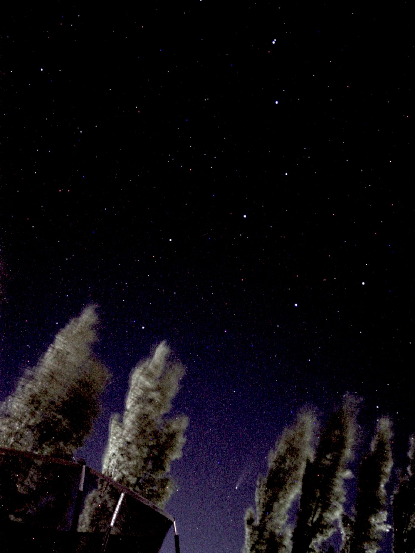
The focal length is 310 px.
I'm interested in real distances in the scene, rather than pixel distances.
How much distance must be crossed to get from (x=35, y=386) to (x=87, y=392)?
245cm

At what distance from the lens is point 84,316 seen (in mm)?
17469

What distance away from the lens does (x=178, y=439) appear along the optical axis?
14758 mm

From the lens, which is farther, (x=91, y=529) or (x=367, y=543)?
(x=367, y=543)

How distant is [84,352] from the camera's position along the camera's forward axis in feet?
54.8

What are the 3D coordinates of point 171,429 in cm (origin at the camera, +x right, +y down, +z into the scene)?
(-171, 737, 1488)

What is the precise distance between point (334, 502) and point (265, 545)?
391cm

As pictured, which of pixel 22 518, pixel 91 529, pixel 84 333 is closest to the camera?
pixel 22 518

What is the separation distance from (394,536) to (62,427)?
16.6 meters

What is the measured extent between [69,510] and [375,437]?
15829 mm

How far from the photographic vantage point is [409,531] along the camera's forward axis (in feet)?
47.1

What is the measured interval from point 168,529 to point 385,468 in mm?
16055

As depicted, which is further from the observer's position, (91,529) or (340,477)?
(340,477)

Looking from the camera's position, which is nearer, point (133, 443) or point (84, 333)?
point (133, 443)

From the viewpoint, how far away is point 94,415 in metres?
15.5

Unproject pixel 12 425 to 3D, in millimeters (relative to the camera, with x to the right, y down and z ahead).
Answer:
(-9008, 6886, 14258)

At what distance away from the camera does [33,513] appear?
10219 millimetres

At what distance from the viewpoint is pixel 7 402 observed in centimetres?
1469

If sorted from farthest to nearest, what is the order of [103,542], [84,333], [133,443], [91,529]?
[84,333], [133,443], [91,529], [103,542]

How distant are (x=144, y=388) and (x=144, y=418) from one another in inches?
56.9

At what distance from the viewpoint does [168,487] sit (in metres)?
13.7

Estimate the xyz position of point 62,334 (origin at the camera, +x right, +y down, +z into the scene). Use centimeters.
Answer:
(-787, 315, 1678)

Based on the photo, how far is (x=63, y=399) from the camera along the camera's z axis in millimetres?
15141
